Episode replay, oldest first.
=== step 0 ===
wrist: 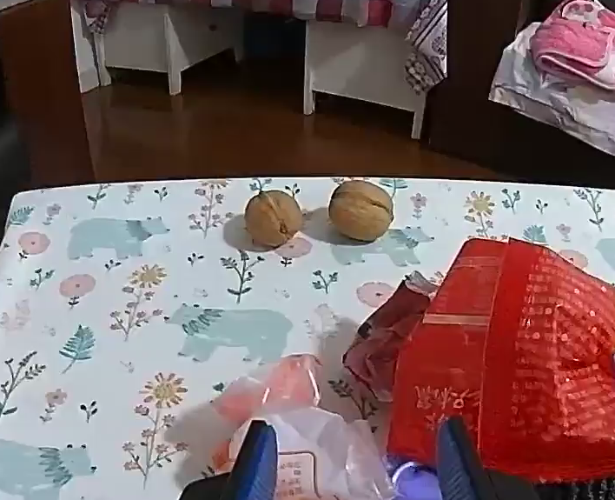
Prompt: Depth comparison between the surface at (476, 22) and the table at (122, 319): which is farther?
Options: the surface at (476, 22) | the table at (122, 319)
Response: the surface at (476, 22)

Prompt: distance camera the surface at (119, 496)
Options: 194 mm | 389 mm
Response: 194 mm

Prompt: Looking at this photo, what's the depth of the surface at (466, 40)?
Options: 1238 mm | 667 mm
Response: 1238 mm

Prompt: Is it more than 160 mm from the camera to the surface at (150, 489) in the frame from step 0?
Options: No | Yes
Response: Yes

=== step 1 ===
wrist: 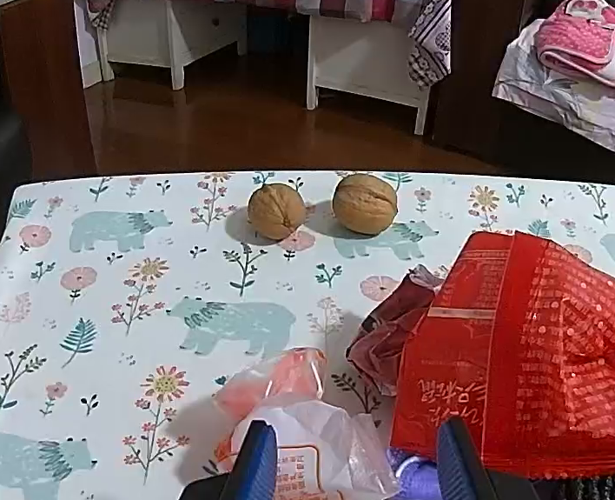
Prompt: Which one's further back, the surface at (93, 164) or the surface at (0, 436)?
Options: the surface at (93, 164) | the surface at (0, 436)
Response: the surface at (93, 164)

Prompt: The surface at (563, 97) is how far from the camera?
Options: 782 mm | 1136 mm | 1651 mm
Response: 1136 mm

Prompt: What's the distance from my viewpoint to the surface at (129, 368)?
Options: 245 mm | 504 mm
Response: 245 mm

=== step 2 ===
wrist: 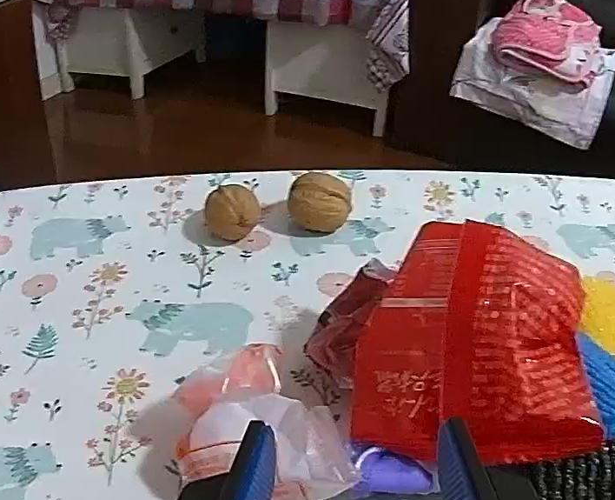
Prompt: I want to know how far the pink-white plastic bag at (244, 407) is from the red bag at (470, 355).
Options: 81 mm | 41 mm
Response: 81 mm

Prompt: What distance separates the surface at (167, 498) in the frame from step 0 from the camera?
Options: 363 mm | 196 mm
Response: 196 mm

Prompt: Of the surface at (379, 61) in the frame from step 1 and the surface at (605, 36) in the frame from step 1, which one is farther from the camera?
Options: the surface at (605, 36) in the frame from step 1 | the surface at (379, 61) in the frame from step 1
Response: the surface at (379, 61) in the frame from step 1

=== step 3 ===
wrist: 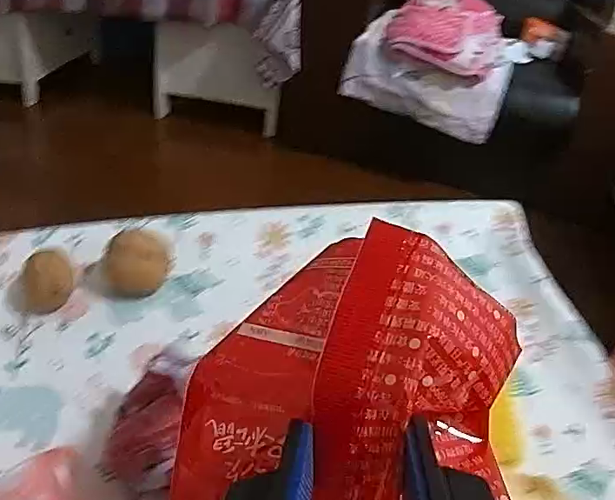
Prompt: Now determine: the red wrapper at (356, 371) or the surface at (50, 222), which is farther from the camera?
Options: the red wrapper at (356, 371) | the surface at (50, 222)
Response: the surface at (50, 222)

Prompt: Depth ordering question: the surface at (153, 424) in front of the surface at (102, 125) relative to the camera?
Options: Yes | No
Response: Yes

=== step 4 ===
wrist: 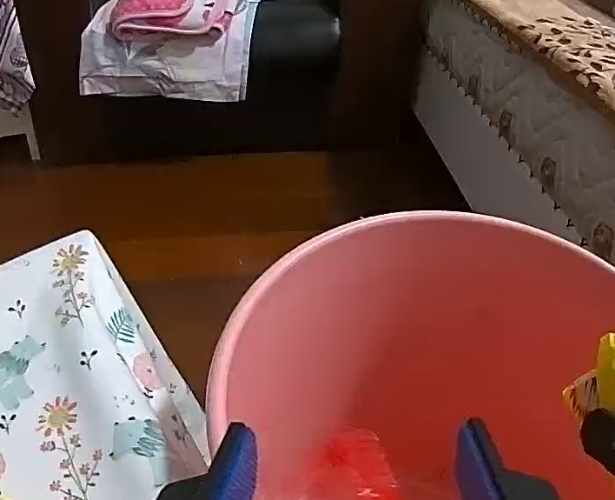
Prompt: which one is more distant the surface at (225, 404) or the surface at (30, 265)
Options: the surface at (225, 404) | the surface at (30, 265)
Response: the surface at (30, 265)

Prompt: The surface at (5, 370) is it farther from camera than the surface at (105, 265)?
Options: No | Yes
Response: No

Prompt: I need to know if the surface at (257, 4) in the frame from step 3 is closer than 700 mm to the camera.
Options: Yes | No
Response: No

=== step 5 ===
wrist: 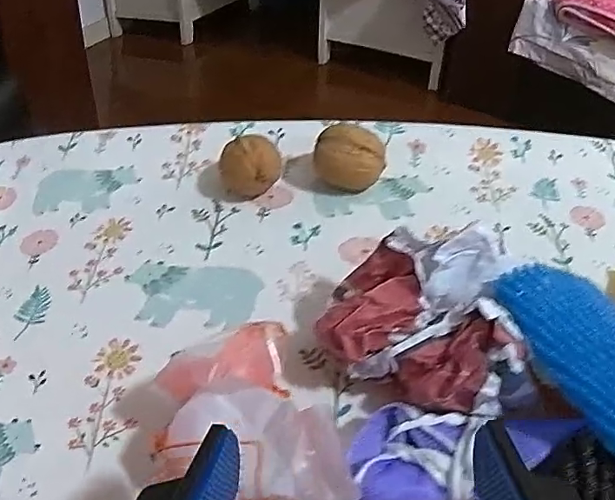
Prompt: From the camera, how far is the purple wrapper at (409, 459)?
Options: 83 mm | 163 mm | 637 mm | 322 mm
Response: 163 mm

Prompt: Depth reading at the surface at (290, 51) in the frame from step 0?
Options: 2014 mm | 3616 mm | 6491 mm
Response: 2014 mm

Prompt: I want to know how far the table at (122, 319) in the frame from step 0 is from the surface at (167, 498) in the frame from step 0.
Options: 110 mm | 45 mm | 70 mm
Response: 110 mm

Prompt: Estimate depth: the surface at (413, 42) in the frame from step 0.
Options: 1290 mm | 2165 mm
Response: 1290 mm

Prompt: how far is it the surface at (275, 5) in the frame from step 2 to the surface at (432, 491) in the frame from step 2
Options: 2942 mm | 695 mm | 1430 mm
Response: 1430 mm

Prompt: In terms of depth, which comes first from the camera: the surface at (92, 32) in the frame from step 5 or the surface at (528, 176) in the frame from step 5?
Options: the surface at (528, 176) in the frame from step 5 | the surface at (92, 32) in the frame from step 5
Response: the surface at (528, 176) in the frame from step 5

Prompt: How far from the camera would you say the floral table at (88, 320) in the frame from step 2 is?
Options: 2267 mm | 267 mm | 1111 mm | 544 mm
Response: 267 mm

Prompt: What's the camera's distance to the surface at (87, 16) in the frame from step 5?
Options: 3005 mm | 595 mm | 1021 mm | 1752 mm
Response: 1752 mm

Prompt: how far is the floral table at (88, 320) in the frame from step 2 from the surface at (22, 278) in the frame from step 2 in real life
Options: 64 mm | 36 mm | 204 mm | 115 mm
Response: 64 mm

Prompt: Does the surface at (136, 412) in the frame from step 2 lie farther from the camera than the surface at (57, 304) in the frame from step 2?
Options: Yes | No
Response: No

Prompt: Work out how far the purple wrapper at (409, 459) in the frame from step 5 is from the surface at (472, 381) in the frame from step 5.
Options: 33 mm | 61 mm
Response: 33 mm

